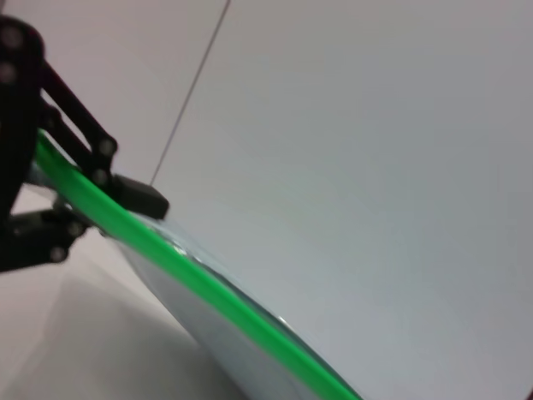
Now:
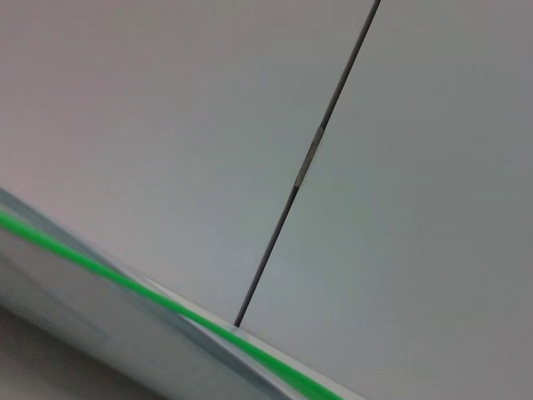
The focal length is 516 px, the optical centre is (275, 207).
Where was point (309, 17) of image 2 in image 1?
out of view
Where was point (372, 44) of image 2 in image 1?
out of view
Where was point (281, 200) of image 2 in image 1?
out of view
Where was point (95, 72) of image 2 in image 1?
[353, 205]
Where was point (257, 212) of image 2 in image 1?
[515, 369]
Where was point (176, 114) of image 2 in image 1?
[431, 254]
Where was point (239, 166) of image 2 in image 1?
[497, 316]
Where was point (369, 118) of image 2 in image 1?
out of view
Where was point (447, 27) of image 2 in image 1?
out of view
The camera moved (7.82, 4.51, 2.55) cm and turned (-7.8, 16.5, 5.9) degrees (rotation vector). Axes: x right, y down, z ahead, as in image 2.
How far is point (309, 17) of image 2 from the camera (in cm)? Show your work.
Same point in image 1: out of view, so can't triangulate
Estimated depth ≈ 37.7 cm
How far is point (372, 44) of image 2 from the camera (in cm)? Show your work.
Same point in image 1: out of view, so can't triangulate
Estimated depth ≈ 37.1 cm
